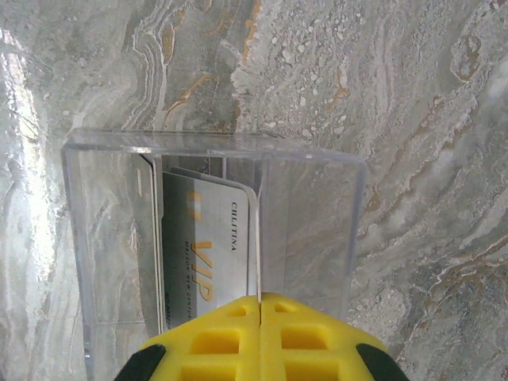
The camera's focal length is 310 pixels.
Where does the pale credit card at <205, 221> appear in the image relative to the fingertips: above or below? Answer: Above.
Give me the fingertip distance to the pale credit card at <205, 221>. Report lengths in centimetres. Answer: About 3.7 centimetres.
